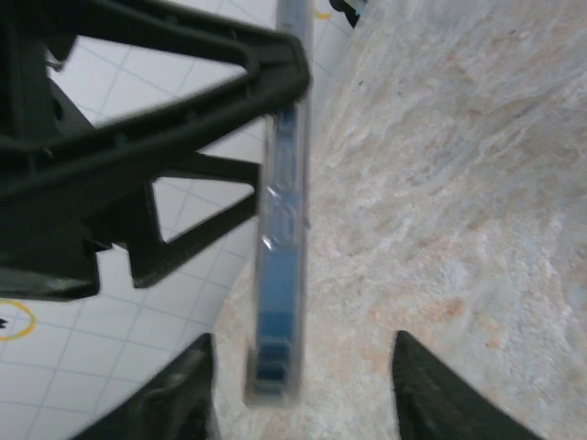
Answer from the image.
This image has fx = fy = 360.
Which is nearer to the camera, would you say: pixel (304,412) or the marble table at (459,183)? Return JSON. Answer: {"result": "marble table at (459,183)"}
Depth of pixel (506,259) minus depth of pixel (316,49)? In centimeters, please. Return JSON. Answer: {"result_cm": -42.6}
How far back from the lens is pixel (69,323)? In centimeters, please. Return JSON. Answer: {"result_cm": 58.0}
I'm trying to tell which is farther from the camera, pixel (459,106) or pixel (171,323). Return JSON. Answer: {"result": "pixel (171,323)"}
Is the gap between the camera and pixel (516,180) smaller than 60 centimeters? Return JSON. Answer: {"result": true}
